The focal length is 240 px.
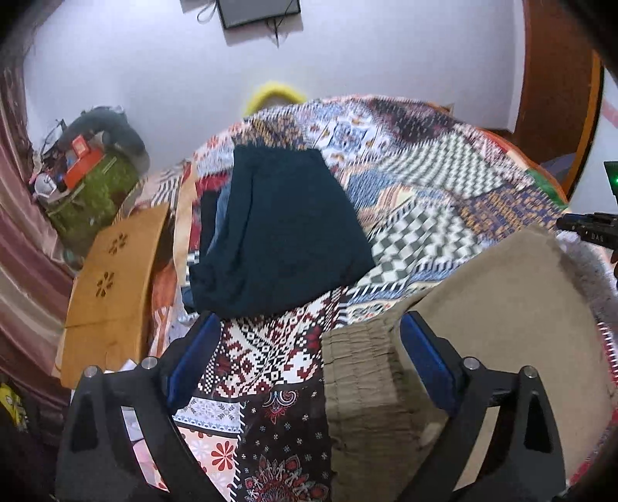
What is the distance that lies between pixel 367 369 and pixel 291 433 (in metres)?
0.09

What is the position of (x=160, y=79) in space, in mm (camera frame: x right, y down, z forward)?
(-843, -952, 872)

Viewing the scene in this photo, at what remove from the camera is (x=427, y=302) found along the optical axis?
0.17 meters

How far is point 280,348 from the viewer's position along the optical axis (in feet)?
0.85

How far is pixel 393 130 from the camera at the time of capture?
0.52 m

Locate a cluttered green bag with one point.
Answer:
(92, 185)

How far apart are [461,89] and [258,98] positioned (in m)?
1.49

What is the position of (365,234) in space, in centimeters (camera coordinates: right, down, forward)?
(7.5, -2.0, 31.6)

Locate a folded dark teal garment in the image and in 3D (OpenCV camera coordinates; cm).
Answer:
[282,231], at (-4.1, -2.6, 34.3)

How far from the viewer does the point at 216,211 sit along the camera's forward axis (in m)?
0.40

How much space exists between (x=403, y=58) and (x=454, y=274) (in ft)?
5.14

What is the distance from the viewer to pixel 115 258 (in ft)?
1.51

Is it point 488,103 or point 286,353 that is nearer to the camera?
point 286,353

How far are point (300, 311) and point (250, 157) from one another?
29.6 cm

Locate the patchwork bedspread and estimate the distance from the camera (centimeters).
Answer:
[425,165], 43.7 centimeters

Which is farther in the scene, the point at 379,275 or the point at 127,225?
the point at 127,225

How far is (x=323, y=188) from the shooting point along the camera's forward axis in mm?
399

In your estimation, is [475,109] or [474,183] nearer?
[474,183]

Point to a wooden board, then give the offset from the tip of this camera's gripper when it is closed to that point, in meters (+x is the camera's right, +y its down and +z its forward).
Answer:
(111, 278), offset (-0.477, 0.037, 0.289)

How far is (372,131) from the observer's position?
1.736 feet

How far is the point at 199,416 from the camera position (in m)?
0.21
